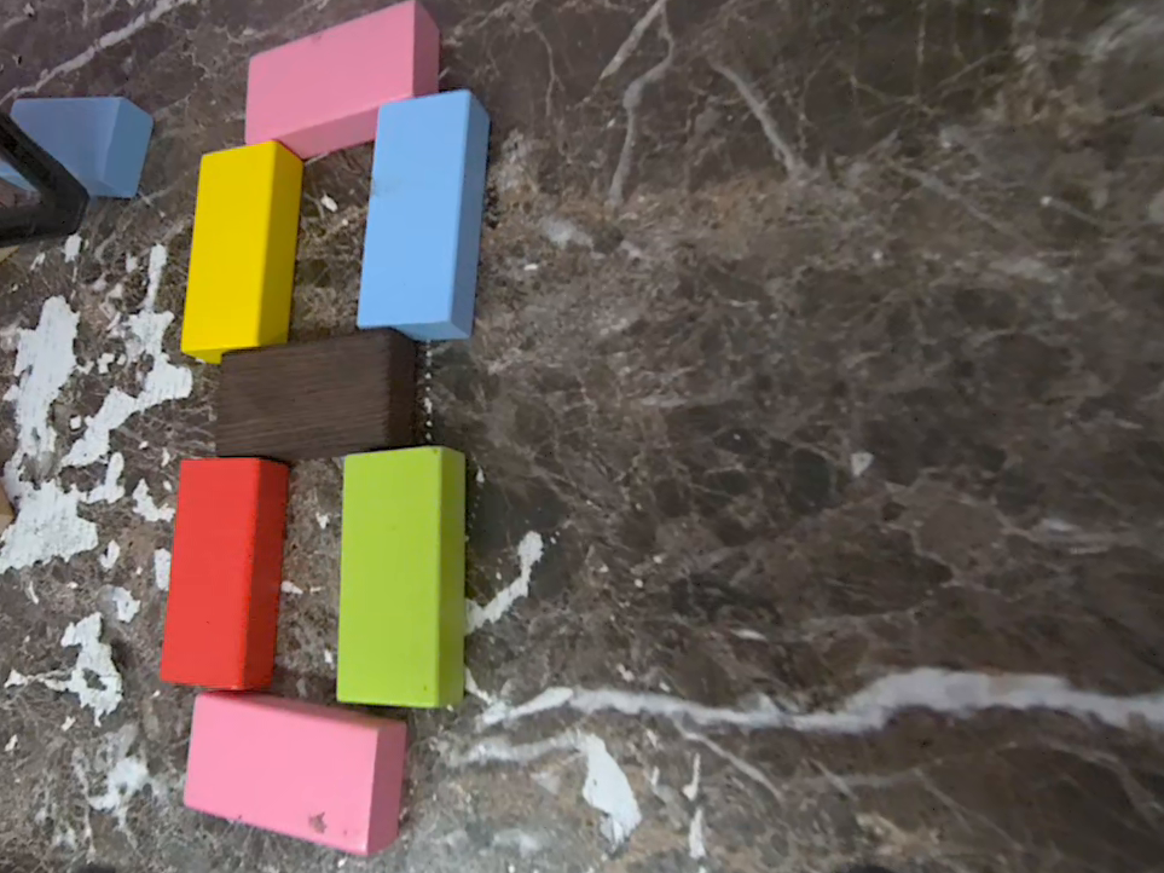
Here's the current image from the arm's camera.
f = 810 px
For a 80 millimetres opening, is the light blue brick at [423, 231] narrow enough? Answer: yes
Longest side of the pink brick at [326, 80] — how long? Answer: 64 millimetres
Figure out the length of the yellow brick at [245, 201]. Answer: 60 millimetres
